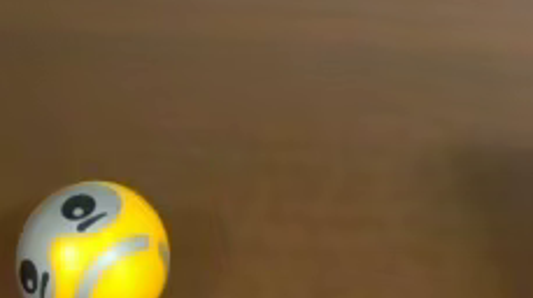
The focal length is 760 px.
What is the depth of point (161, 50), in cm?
48.2
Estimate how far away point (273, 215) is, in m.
0.359
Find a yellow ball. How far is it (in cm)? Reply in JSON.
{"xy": [94, 243], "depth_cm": 26.8}
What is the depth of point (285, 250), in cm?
34.0
